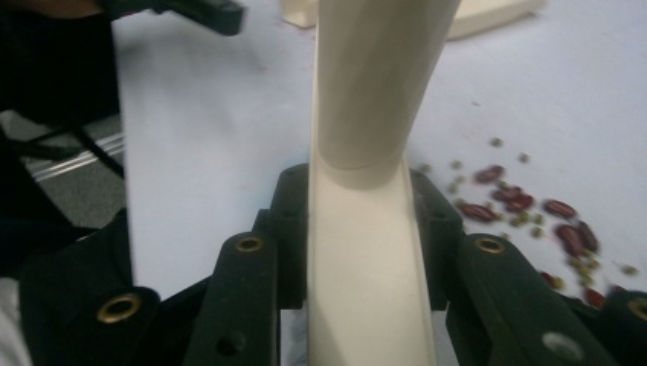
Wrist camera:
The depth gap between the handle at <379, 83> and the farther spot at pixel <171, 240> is eleven centimetres.
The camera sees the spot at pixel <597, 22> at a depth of twenty-four centimetres.
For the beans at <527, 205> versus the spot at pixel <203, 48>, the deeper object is the spot at pixel <203, 48>.
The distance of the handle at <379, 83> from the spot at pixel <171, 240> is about fifteen centimetres.
